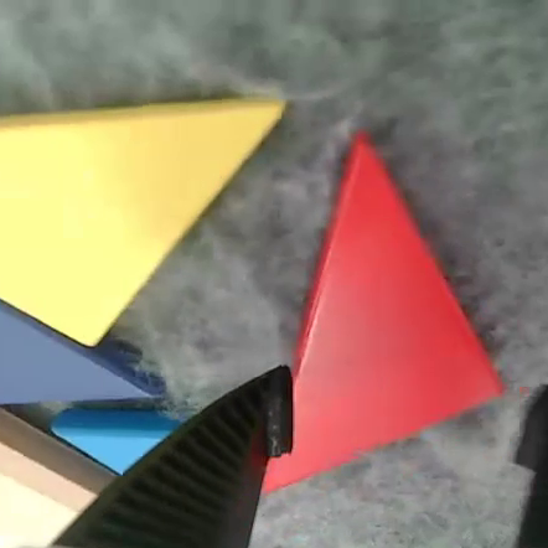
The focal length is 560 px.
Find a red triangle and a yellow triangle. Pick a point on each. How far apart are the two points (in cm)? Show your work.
Red triangle: pixel (391, 358), depth ≈ 14.0 cm
Yellow triangle: pixel (55, 211), depth ≈ 11.9 cm
Difference across the image ≈ 8.1 cm
Depth difference = 14.0 - 11.9 = 2.1 cm
Distance = √(difference across the image² + depth difference²) = √(8.1² + 2.1²) = 8.4 cm
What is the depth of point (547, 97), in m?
0.113
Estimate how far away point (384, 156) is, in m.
0.118
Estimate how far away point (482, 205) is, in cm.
12.4
